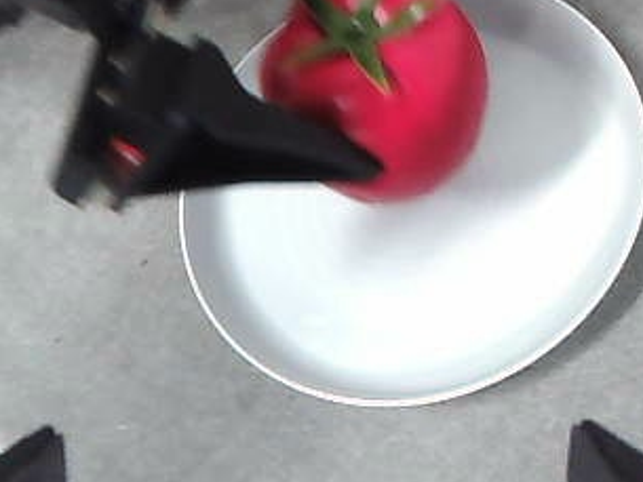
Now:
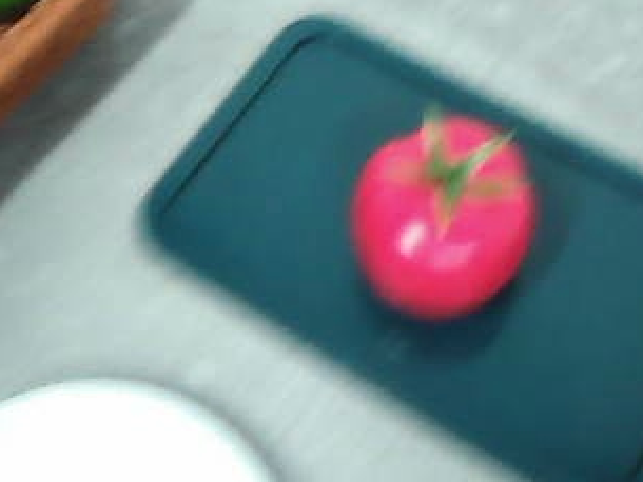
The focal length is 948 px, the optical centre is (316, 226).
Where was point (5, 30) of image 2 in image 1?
out of view
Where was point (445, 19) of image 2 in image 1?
out of view
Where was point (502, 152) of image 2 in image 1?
out of view
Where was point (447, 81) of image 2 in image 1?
out of view
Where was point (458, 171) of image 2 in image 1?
out of view
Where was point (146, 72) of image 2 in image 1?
out of view
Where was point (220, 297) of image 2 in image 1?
out of view
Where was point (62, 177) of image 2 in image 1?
out of view
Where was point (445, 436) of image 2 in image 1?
out of view
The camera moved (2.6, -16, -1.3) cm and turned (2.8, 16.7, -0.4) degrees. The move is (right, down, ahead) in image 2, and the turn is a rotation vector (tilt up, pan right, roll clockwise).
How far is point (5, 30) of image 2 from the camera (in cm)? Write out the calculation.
Same point in image 1: out of view, so can't triangulate
Estimated depth ≈ 51.3 cm
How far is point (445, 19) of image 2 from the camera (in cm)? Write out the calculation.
Same point in image 1: out of view, so can't triangulate
Estimated depth ≈ 50.8 cm
